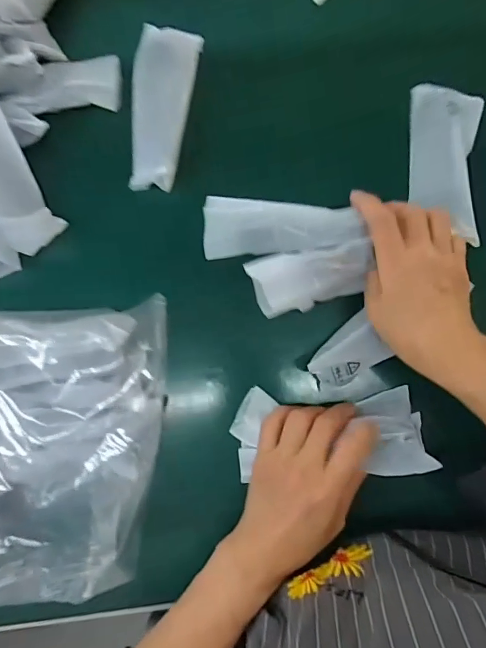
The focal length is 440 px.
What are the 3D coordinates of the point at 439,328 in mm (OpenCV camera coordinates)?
(141, 3, 315)

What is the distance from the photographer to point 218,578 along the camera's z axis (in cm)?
31.4

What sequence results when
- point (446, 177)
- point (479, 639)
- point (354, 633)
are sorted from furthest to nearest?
point (446, 177) > point (354, 633) > point (479, 639)

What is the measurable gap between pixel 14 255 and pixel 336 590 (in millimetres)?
350

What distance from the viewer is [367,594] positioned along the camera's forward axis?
0.873 ft

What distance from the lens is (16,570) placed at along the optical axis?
0.272 m

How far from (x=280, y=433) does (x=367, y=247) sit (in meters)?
0.159

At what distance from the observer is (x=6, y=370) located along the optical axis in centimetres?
34.2

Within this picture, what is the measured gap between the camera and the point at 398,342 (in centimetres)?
32.7

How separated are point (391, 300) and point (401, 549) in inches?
6.76

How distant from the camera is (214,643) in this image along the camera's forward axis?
296mm

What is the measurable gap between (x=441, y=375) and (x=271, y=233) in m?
0.169

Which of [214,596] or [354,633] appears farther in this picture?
[214,596]

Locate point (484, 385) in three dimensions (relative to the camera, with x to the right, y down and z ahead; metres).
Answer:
(0.168, 0.043, 0.307)

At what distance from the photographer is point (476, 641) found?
20.6 centimetres

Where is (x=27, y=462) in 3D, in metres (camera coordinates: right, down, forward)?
(-0.147, 0.094, 0.300)

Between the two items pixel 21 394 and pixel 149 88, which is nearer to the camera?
pixel 21 394

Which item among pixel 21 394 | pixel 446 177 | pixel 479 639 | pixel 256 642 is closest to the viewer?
pixel 479 639

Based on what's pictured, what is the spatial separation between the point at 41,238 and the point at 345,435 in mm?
294

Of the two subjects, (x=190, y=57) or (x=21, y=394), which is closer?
(x=21, y=394)

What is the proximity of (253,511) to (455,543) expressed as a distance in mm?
147

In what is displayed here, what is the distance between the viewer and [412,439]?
13.48 inches

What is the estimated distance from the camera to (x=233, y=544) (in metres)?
0.323
